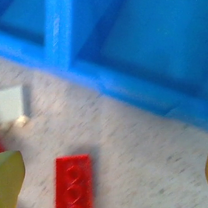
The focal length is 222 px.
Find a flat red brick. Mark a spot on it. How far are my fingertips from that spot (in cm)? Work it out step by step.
Where the fingertips would meet: pixel (114, 161), depth ~ 9.3 cm
Flat red brick: pixel (74, 182), depth ~ 19.5 cm
Forward = object depth - fingertip depth = 19.5 - 9.3 = 10.2 cm
Right of the fingertips ~ -3.4 cm
Down from the fingertips ~ 5.6 cm
Total distance = sqrt(forward**2 + right**2 + down**2) = sqrt(10.2**2 + (-3.4)**2 + 5.6**2) = 12.1 cm
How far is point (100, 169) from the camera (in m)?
0.218
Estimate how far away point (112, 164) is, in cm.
21.9
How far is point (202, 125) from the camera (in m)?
0.193
